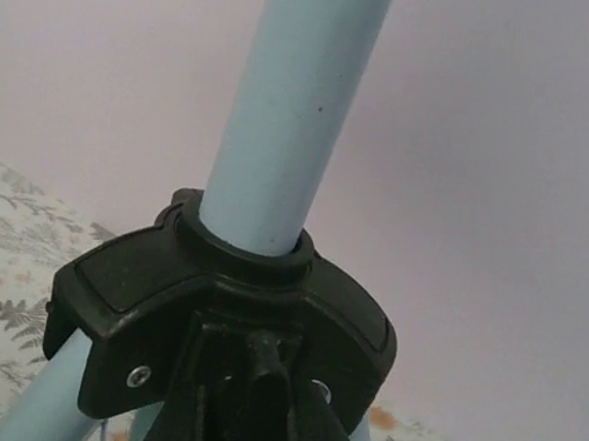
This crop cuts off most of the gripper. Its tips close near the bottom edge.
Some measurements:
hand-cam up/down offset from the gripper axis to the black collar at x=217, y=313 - 1.6 cm up
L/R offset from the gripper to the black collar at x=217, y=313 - 0.6 cm to the left
